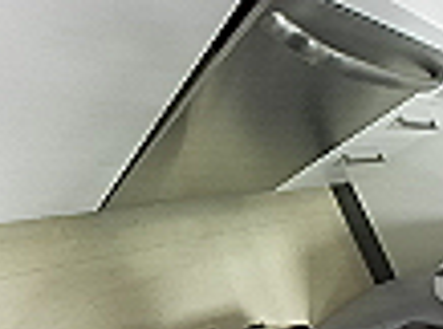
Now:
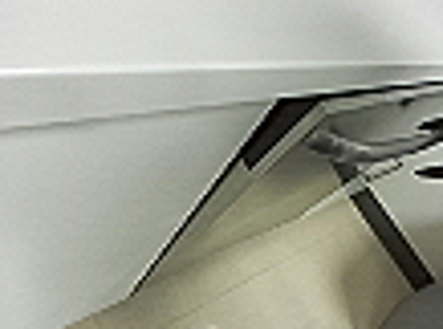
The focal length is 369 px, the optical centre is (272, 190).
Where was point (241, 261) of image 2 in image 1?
[214, 216]
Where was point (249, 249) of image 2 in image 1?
[224, 208]
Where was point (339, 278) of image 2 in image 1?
[305, 256]
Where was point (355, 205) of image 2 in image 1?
[335, 196]
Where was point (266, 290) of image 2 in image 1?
[231, 247]
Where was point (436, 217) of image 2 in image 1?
[408, 217]
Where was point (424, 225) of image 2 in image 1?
[396, 224]
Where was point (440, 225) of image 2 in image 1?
[411, 225]
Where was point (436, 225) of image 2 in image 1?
[407, 225]
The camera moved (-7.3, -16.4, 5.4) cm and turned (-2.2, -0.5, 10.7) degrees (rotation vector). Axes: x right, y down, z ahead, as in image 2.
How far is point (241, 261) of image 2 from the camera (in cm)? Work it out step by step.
In image 1: (214, 216)
Lens distortion: small
Without the rotation = (214, 216) rotated by (2.2, 0.5, -10.7) degrees = (222, 212)
Parallax in y = 212 − 261 = -49 px
Pixels from centre = 212 − 190 = 22 px
Depth = (focal length × move down − pixels from centre × move ahead) ÷ parallax = (369 × (-16.4) − 22 × 5.4) ÷ (-49) = (-6051.6 − 118.8) ÷ (-49) = -6170.4 ÷ (-49) = 125.9 cm
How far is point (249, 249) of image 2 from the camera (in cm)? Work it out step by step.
In image 1: (224, 208)
Lens distortion: small
Without the rotation = (224, 208) rotated by (2.2, 0.5, -10.7) degrees = (230, 202)
Parallax in y = 202 − 249 = -47 px
Pixels from centre = 202 − 190 = 12 px
Depth = (focal length × move down − pixels from centre × move ahead) ÷ parallax = (369 × (-16.4) − 12 × 5.4) ÷ (-47) = (-6051.6 − 64.8) ÷ (-47) = -6116.4 ÷ (-47) = 130.1 cm
